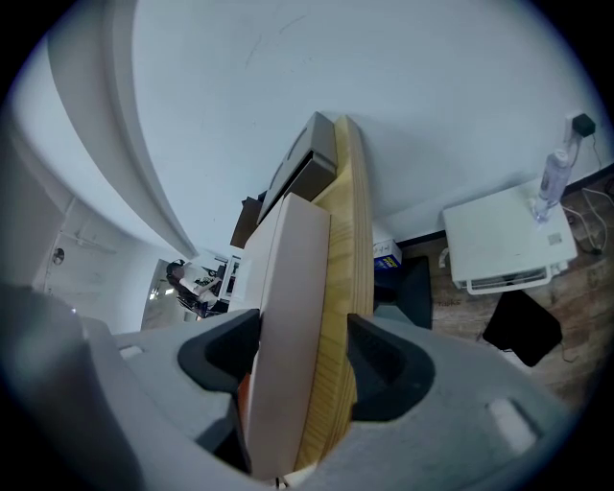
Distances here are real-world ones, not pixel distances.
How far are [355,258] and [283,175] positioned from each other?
219 mm

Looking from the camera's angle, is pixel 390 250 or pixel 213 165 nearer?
pixel 213 165

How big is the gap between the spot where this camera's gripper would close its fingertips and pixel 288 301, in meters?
0.014

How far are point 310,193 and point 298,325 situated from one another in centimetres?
18.2

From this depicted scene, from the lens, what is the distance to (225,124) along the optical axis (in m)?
0.295

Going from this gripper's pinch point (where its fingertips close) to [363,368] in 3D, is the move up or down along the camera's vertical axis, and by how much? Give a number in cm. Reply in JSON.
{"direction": "down", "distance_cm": 2.0}

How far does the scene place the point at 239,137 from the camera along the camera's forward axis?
1.099 ft

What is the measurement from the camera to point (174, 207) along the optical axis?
78.2 cm

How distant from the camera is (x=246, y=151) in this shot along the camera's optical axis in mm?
378

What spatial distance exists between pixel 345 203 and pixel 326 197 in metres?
0.046

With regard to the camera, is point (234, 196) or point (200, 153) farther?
point (234, 196)

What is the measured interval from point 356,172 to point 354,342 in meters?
0.188

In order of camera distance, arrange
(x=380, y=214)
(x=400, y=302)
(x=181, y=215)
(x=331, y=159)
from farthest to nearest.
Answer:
(x=181, y=215) → (x=400, y=302) → (x=380, y=214) → (x=331, y=159)

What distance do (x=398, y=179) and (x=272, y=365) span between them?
514 millimetres

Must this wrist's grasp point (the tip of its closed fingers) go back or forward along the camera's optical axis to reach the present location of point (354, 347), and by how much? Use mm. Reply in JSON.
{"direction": "back", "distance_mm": 29}

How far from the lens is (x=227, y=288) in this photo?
1.814 metres

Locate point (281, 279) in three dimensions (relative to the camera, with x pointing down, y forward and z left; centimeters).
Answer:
(2.9, 12.0, 2.0)

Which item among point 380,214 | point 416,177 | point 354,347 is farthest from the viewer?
point 380,214

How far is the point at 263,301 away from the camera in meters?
0.121

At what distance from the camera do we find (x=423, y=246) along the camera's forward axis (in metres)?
0.715

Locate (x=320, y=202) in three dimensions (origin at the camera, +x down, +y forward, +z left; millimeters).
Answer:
(-61, 205, -22)

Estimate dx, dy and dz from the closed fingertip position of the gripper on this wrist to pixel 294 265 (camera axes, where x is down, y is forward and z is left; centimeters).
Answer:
(-3.5, 2.4, 0.4)

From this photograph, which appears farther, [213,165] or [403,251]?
[403,251]

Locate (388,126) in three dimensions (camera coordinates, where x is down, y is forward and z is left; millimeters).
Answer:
(-270, 249, -187)

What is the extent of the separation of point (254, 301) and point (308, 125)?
0.335 m

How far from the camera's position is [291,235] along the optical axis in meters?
0.139

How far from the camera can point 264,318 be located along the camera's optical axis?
0.372ft
